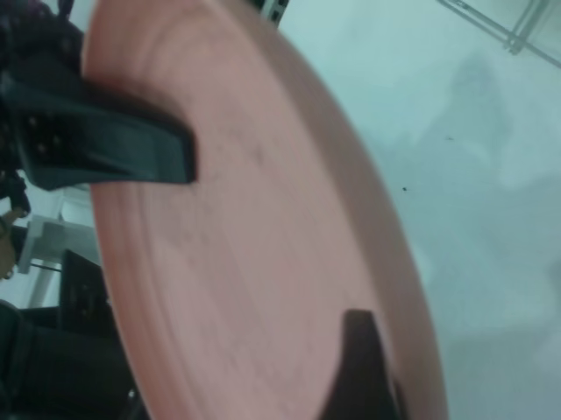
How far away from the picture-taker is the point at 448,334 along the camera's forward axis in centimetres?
32.7

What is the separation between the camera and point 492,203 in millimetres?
319

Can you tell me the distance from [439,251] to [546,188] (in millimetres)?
80

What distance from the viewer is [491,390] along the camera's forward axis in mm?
293

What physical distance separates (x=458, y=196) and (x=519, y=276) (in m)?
0.070

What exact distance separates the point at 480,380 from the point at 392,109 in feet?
0.711

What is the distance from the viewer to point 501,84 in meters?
0.333

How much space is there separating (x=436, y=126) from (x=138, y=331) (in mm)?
243

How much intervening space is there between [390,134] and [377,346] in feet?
1.108

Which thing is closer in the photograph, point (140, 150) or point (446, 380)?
point (140, 150)

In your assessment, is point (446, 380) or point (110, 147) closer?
point (110, 147)

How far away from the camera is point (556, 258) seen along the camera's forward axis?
27.6cm

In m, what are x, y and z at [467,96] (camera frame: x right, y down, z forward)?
(0.127, -0.078, 0.356)

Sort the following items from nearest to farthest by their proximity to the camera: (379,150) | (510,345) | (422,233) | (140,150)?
(140,150) < (510,345) < (422,233) < (379,150)

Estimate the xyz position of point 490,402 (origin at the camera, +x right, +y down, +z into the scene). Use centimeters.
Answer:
(11.6, 10.2, 29.2)

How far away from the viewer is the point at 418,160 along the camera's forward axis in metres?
0.385

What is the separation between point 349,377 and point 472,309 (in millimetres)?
246

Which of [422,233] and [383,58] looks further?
[383,58]

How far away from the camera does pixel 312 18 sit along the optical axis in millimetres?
585

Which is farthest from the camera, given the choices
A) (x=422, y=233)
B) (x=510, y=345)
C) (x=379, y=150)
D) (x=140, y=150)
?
(x=379, y=150)

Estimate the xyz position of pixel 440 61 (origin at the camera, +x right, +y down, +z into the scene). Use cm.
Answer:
(11.9, -11.0, 38.7)

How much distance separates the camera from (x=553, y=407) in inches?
10.26

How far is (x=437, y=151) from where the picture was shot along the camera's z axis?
369 mm
